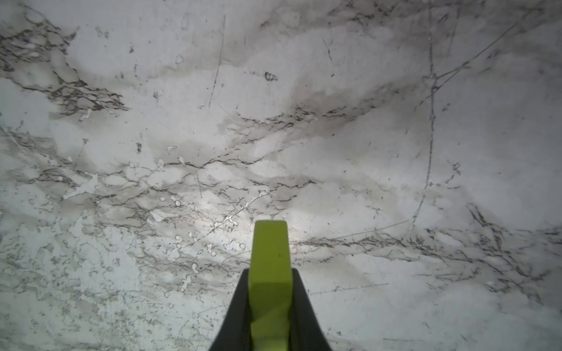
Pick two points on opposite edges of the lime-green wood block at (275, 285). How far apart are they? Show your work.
Real size ≈ 1.5 cm
Endpoints: (248, 285), (292, 285)
Apparent size = 292 - 248 = 44 px
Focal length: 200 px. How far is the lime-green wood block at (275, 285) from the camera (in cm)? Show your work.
Depth = focal length * real size / apparent size = 200 * 1.5 / 44 = 6.8 cm
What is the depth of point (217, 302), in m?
0.190
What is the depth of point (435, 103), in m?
0.121
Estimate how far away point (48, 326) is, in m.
0.240
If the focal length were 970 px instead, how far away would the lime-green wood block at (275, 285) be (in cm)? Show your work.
Depth = focal length * real size / apparent size = 970 * 1.5 / 44 = 33.1 cm
